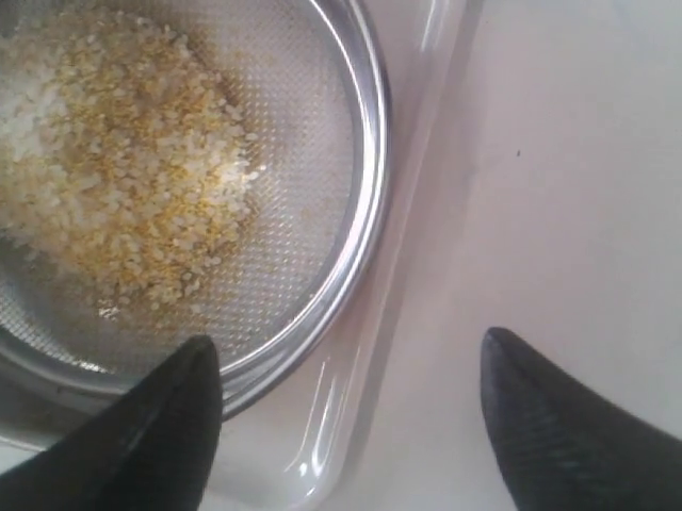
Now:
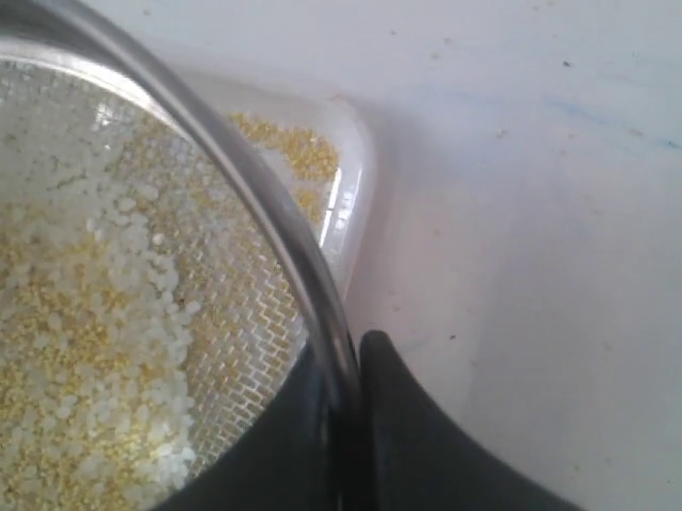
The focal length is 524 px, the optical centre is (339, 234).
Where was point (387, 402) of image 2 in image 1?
on the gripper
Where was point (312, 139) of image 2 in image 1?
out of view
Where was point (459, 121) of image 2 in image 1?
out of view
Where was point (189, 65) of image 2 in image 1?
out of view
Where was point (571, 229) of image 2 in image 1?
[639, 27]
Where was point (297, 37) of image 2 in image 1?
out of view
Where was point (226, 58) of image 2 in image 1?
out of view
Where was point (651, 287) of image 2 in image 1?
out of view
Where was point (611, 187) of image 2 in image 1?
out of view
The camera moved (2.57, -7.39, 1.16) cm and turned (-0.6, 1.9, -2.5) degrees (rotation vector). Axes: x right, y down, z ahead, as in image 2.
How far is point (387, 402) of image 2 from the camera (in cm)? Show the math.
In image 1: it moves with the camera, so can't triangulate
Depth: about 8.6 cm
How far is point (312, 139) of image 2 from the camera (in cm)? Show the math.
In image 1: out of view, so can't triangulate
Depth: about 19.5 cm
